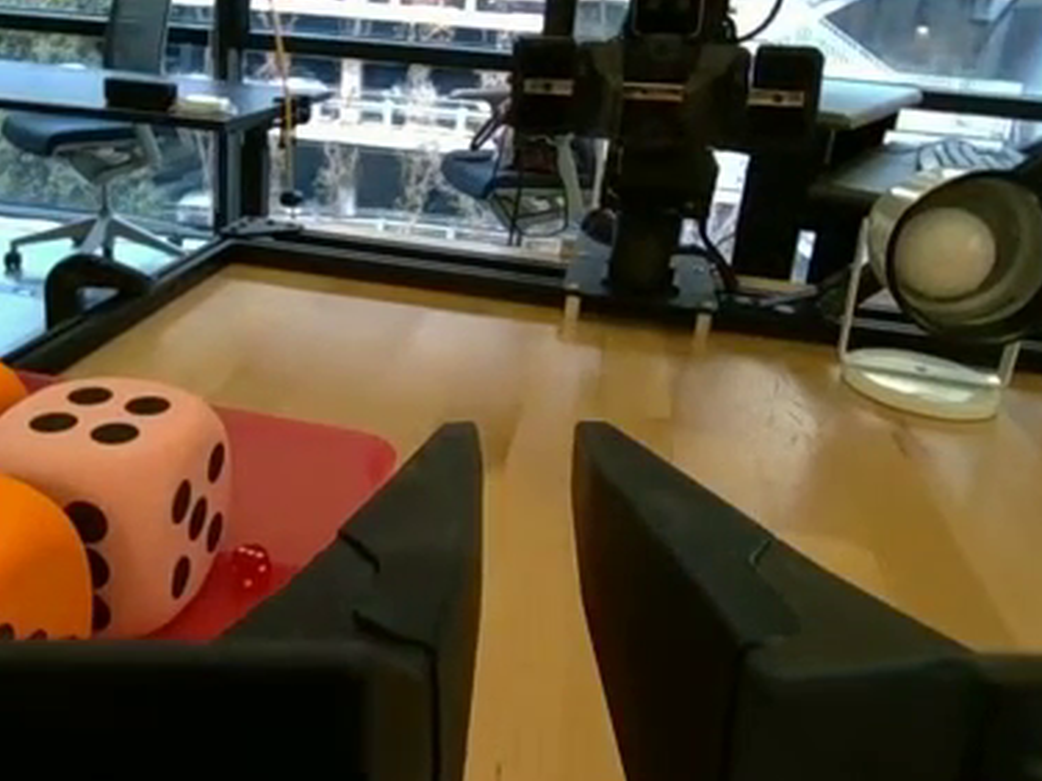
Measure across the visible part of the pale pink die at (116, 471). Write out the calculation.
Actual span ≈ 9.3 cm
Edges: (51, 385), (200, 581)
Apparent span = √((200 - 51)² + (581 - 385)²) = 246 px
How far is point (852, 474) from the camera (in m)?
0.55
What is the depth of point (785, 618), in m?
0.06
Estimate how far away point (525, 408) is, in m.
0.61
